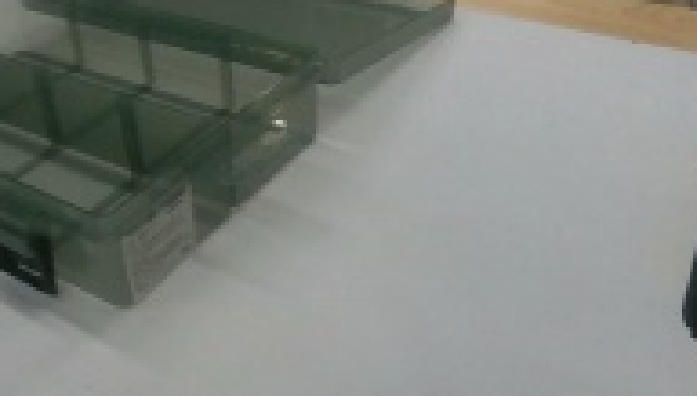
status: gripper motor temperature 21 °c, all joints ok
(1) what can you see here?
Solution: an open, see-through green compartment box with a label on it, a white surface, a bit of light wood and a dark object at the right edge.
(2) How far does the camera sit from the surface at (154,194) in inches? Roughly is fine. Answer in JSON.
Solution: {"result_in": 10}
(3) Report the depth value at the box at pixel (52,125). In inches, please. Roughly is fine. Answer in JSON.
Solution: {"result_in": 13}
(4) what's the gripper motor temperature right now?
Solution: 21 °c
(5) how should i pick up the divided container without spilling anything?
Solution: keep it level and grip it gently by its outer walls, since the lid is open.
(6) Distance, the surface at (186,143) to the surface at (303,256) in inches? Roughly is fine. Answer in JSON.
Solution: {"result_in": 2}
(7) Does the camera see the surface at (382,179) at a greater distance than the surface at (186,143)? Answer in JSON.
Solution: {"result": true}
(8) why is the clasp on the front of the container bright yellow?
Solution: it's not yellow, it's black.
